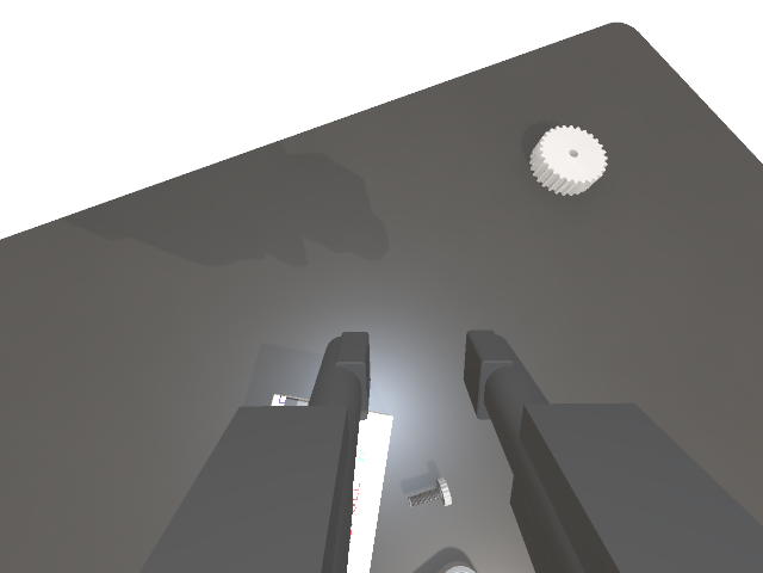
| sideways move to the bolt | 1.3 cm right |
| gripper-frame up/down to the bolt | 8.9 cm down |
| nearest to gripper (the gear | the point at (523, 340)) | the point at (523, 340) |
